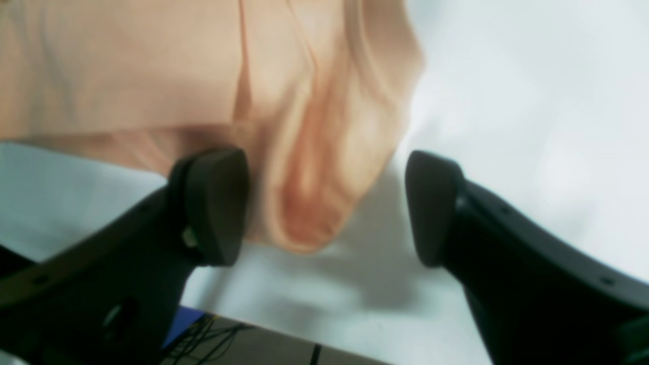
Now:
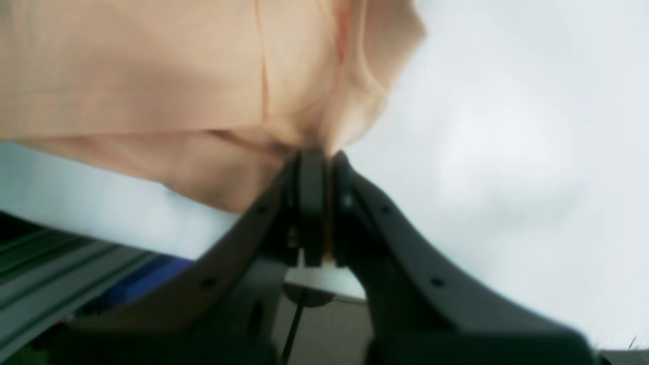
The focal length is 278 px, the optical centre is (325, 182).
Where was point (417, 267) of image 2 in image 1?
on the gripper
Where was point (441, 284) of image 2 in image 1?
on the gripper
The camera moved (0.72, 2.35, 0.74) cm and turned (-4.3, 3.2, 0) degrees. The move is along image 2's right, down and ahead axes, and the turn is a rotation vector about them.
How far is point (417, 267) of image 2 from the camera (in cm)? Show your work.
Same point in image 1: it moves with the camera, so can't triangulate
Depth by eye ≈ 6.2 cm
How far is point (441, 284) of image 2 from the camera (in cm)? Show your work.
Same point in image 1: it moves with the camera, so can't triangulate
Depth by eye ≈ 5.8 cm
